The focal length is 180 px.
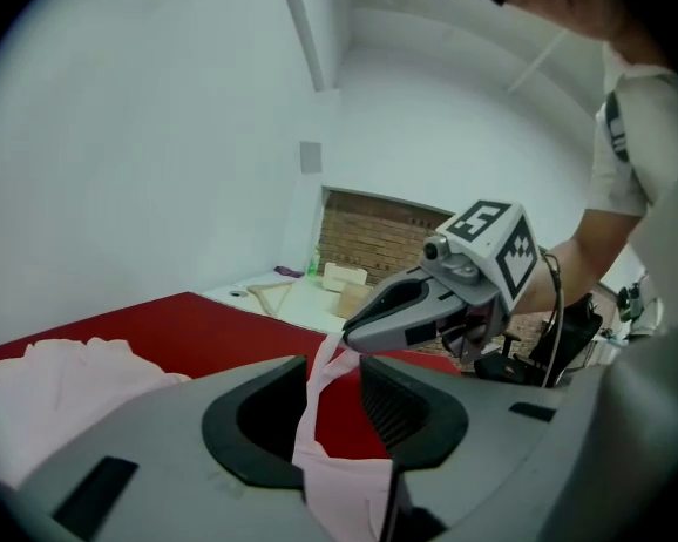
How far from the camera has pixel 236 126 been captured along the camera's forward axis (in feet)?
1.54

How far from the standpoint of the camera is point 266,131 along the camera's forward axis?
2.142ft

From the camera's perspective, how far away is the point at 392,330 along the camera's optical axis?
0.13m

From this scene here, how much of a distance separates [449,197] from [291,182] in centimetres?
113.4

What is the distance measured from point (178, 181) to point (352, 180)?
1.06 metres

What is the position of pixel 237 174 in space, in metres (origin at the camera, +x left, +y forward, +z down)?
(0.383, 0.566, -0.370)

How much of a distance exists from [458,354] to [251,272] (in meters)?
0.86

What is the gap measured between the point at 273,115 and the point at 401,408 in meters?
1.05

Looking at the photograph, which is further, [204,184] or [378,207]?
[378,207]

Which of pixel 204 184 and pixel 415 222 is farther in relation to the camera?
pixel 415 222

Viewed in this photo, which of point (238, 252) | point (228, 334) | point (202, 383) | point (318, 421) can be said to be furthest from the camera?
point (238, 252)

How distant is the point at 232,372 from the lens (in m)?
0.08

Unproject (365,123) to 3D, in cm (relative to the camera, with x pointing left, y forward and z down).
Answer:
(-20.6, 110.2, -110.9)

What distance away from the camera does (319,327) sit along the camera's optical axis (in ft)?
1.49

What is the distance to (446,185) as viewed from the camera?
1135 mm

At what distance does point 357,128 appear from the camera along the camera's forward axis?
1111 millimetres

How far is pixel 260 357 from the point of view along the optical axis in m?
0.28

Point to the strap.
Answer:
(310, 425)
